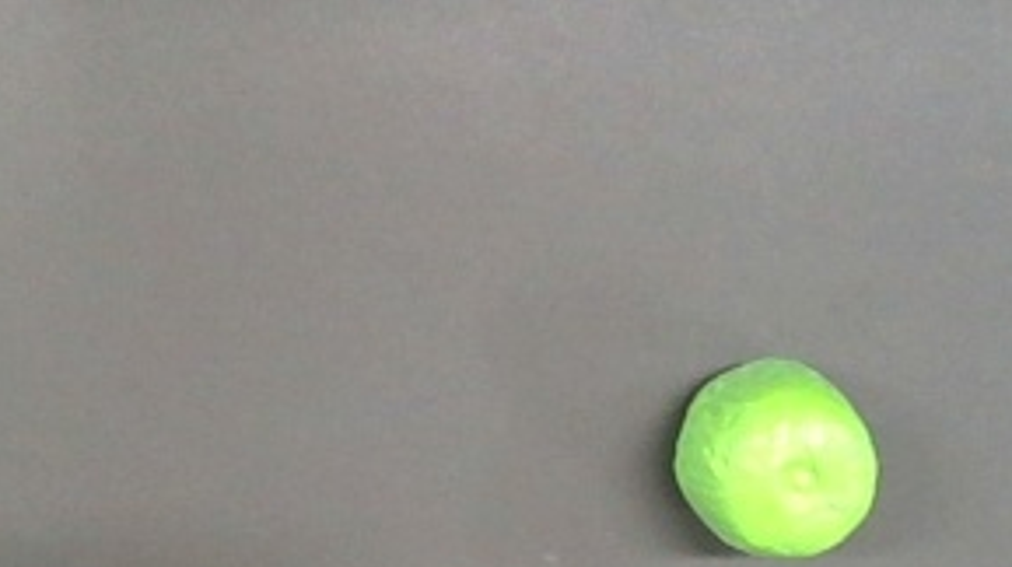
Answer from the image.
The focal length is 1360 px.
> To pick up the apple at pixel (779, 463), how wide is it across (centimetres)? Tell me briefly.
The span of the apple at pixel (779, 463) from edge to edge is 8.0 cm.
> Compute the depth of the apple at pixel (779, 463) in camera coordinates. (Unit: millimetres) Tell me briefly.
The apple at pixel (779, 463) is at a depth of 488 mm.
